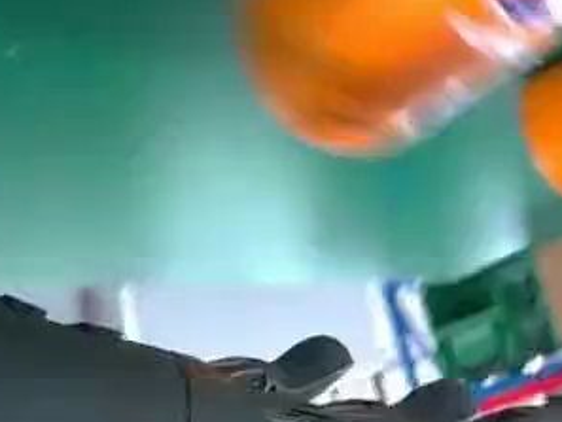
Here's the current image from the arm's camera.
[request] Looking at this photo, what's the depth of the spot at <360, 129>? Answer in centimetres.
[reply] Its depth is about 32.5 cm.
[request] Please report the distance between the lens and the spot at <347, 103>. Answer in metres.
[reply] About 0.314 m.
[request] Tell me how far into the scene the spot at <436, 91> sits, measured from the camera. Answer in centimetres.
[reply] I'd say 30.8 cm.
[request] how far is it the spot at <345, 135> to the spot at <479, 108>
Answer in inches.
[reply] approx 8.0 in
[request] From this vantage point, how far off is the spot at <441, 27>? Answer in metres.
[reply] 0.281 m, roughly.
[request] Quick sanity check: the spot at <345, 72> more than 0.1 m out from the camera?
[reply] Yes
